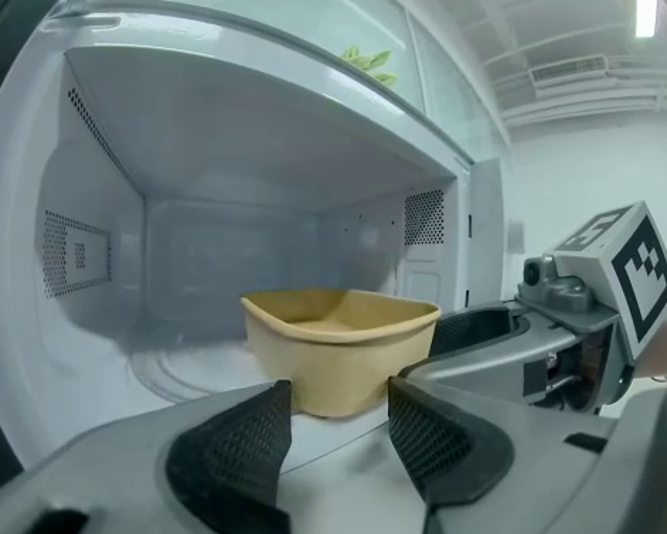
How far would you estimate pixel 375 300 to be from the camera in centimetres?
18.8

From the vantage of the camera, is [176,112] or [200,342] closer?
[176,112]

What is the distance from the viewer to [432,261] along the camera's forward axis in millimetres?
207

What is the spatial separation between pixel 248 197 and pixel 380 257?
0.657 feet

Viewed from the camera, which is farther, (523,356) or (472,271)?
(472,271)

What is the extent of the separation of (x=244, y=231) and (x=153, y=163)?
180 millimetres

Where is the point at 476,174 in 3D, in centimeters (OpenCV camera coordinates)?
(15.3, -10.0, 19.7)

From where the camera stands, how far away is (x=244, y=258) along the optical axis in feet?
1.089

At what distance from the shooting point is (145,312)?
230mm

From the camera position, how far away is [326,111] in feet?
0.350

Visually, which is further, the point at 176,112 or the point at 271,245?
the point at 271,245

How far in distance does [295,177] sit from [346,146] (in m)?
0.084

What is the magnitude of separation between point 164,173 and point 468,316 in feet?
1.045

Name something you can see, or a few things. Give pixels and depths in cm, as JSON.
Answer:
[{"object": "container", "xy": [340, 346], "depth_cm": 9.9}]

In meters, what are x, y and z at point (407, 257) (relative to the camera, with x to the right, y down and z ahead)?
(0.082, -0.011, 0.233)

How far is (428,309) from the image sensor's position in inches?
5.69

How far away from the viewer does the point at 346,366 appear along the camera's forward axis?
10.1 cm

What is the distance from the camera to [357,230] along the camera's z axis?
0.986 feet
